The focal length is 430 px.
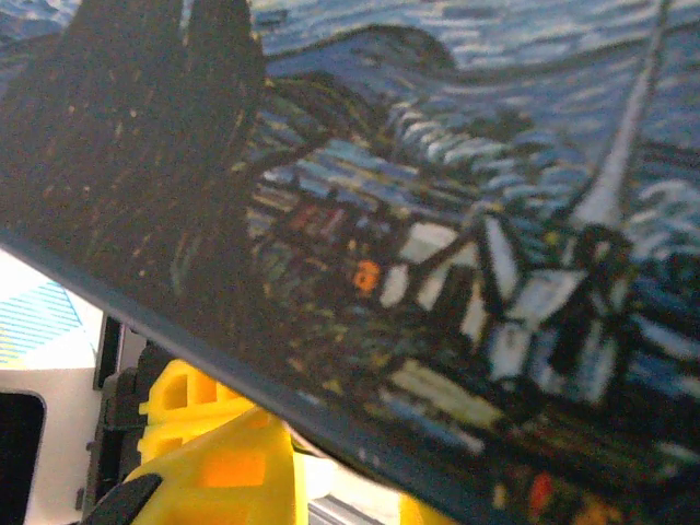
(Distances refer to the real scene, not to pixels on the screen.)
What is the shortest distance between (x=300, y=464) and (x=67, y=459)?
0.421 ft

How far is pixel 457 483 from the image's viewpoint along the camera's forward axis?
0.050 meters

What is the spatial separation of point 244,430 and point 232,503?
0.062 feet

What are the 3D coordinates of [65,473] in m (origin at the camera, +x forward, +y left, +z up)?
(0.152, 0.100, -0.074)

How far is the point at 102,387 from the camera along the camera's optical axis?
0.543 feet

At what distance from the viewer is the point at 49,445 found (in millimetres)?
146

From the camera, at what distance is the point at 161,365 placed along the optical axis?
145 millimetres

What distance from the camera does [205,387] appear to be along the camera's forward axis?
0.135 metres

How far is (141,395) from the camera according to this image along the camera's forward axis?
0.475 ft

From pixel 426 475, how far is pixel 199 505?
0.031 meters

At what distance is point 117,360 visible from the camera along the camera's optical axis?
16.9 centimetres

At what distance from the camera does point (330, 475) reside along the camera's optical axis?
0.417 ft

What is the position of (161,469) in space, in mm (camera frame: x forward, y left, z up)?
(65, 28, -31)

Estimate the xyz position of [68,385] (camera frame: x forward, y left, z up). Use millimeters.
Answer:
(155, 101, -44)

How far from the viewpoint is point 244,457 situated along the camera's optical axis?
71 mm
